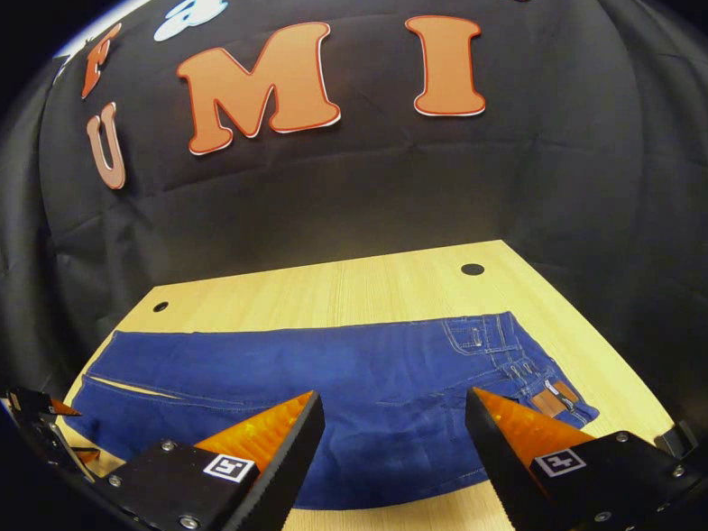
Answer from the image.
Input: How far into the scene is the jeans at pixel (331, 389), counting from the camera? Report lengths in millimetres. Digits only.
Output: 349
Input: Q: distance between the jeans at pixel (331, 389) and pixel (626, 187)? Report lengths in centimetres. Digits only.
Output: 80.2
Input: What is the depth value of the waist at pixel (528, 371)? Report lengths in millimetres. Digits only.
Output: 301
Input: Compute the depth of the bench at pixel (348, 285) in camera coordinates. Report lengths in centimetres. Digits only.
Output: 63.4
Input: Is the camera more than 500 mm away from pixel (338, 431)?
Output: nope
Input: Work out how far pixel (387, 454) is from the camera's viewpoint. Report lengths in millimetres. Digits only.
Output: 239
